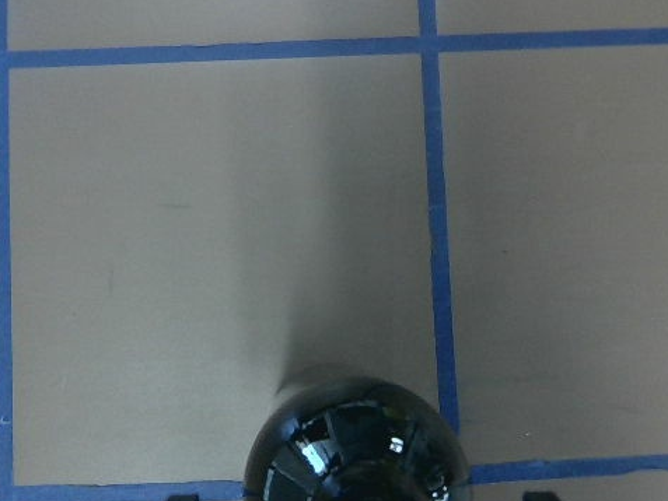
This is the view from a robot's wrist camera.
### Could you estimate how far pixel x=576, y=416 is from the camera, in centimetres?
35.8 cm

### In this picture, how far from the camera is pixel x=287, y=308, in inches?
14.0 in

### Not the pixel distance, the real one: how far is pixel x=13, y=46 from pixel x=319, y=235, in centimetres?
20.1 cm

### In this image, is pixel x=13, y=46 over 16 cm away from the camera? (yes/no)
yes

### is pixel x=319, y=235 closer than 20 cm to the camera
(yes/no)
no

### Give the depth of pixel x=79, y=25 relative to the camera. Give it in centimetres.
36.4 cm

